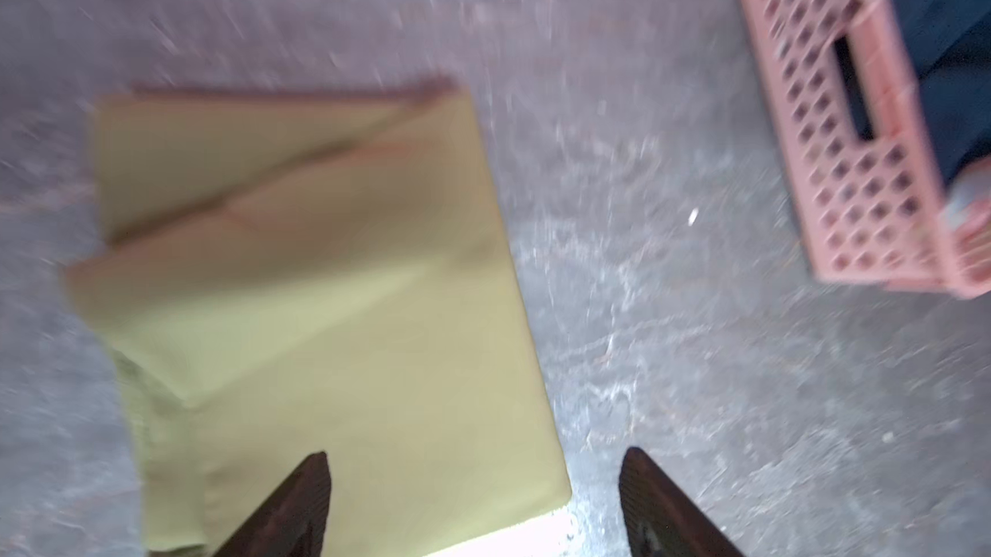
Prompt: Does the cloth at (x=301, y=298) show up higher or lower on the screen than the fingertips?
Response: Higher.

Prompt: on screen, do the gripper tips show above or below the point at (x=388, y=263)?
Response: Below.

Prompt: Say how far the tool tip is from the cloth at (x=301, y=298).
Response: 12.7 centimetres.

